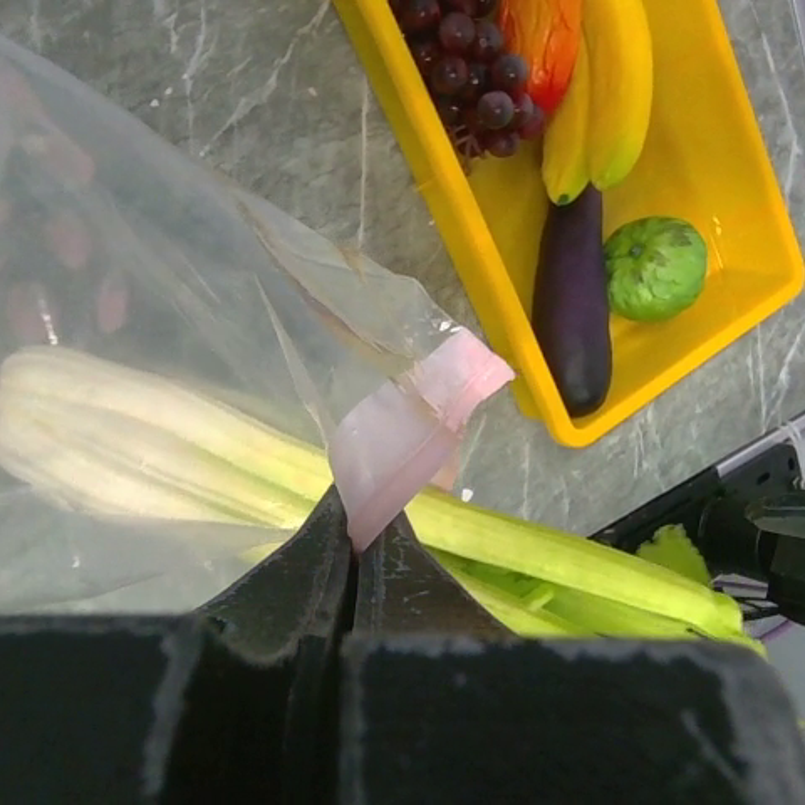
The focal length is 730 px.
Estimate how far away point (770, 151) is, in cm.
59.6
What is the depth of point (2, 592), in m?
0.381
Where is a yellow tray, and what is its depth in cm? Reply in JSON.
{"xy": [728, 168], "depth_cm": 52.1}
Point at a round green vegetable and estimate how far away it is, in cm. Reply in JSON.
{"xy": [656, 265], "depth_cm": 46.8}
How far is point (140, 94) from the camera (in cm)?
39.7
